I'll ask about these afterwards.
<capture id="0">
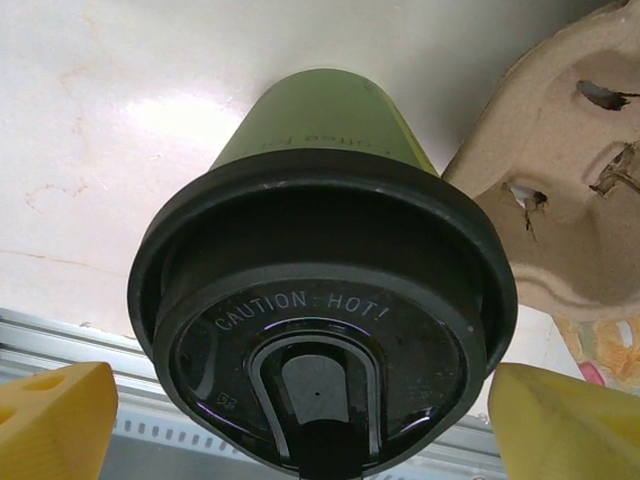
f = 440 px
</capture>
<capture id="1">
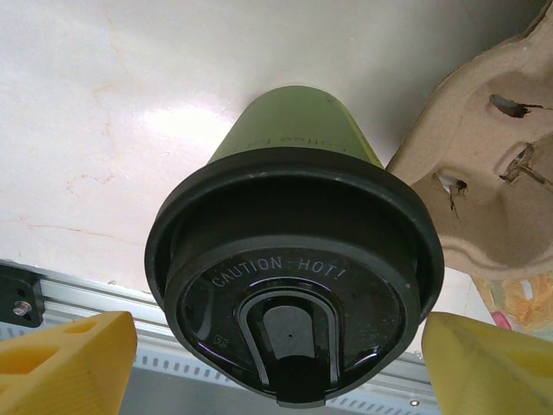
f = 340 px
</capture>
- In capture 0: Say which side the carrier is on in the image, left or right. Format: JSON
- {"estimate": "right"}
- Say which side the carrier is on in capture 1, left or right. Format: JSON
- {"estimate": "right"}
